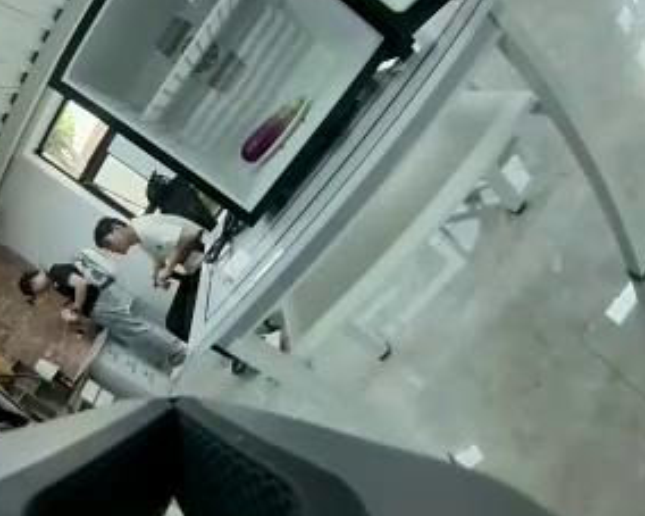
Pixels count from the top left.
Relative to the camera, the surface at (87, 207) sits at a depth of 3007 millimetres.
The camera's distance to the surface at (337, 67) is greater than its distance to the surface at (266, 292) by 131 millimetres.
Going straight from the surface at (87, 207) to the surface at (432, 405) covers 3528 millimetres.
